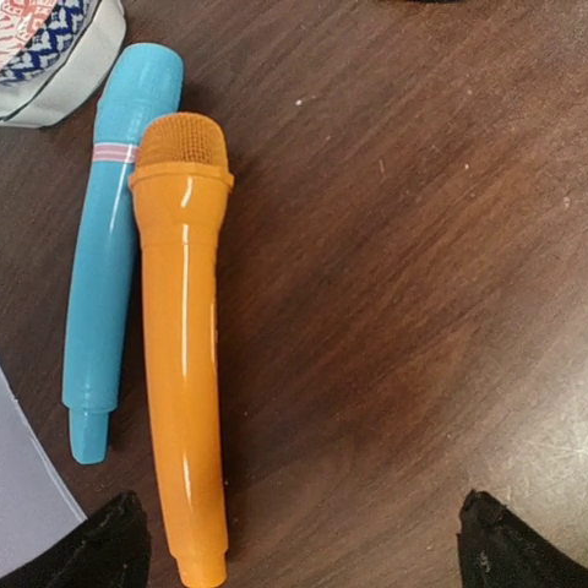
Where would the blue toy microphone located at [143, 88] land, top or bottom, once the image is given a quarter-turn counterclockwise? Bottom.
Gust hitting the blue toy microphone located at [143, 88] on its outward-facing side: would it move right or left in the photo? Right.
